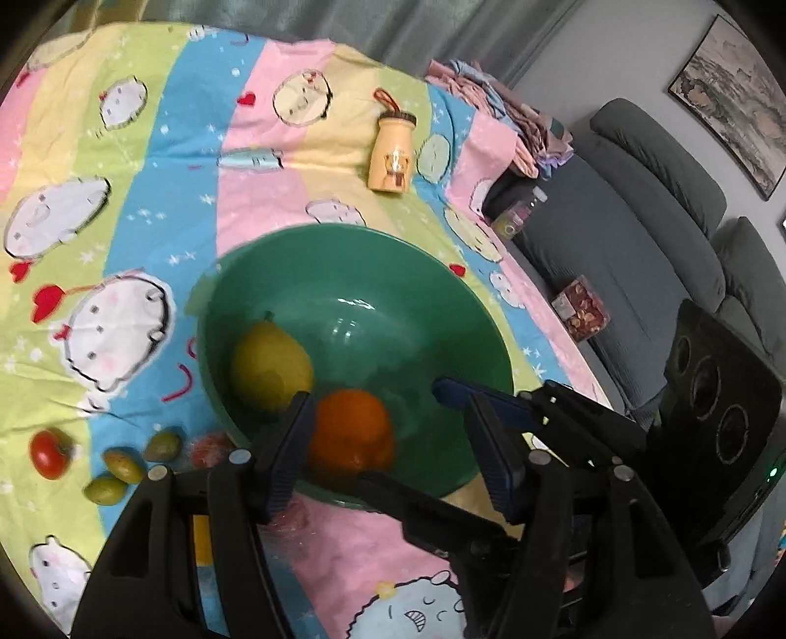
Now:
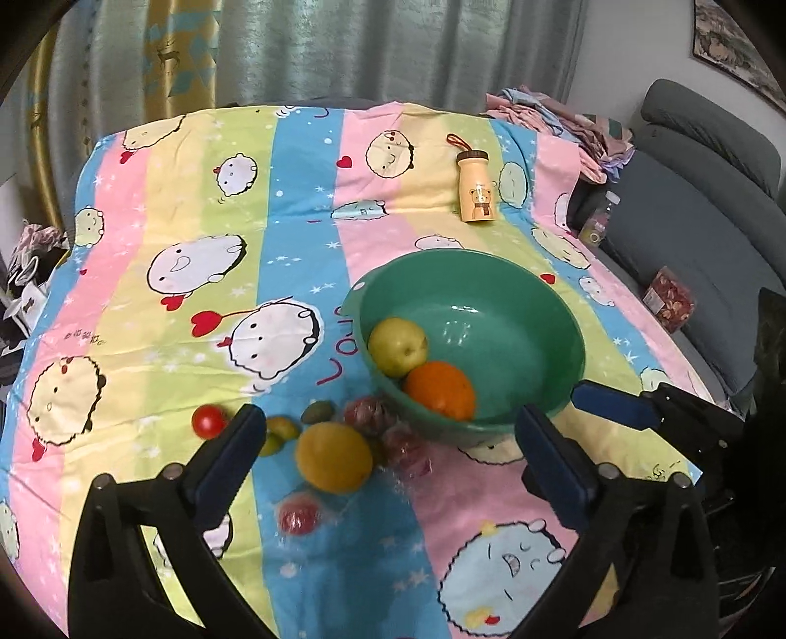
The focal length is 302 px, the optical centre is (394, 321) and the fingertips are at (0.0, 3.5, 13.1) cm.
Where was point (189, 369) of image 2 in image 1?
[27, 371]
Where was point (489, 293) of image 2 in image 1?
[388, 284]
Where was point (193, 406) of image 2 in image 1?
[31, 426]
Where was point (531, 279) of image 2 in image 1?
[442, 272]
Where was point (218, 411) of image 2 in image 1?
[54, 440]
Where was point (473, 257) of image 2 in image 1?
[374, 238]
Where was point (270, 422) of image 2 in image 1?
[109, 459]
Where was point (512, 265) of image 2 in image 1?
[420, 252]
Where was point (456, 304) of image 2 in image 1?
[345, 296]
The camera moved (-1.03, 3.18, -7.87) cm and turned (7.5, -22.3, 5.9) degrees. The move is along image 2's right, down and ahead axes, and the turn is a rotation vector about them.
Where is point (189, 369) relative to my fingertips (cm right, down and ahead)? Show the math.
Same point in image 1: (27, 371)
Lens distortion: too large to triangulate
Depth by eye ≈ 25.5 cm
Right of the camera ≈ -20.9 cm
Down from the camera ≈ 5.0 cm
Offset = (right, down, depth) - fingertips = (-20.9, 5.0, 25.5) - (0.0, 3.5, 13.1) = (-20.9, 1.5, 12.4) cm
Between the fingers? no
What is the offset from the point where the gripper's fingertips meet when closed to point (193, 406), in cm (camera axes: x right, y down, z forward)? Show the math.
Same point in image 1: (31, 426)
Lens distortion: too large to triangulate
Depth by eye ≈ 22.9 cm
Right of the camera ≈ -18.8 cm
Down from the camera ≈ 8.0 cm
Offset = (right, down, depth) - fingertips = (-18.8, 8.0, 22.9) - (0.0, 3.5, 13.1) = (-18.8, 4.5, 9.8) cm
Between the fingers? no
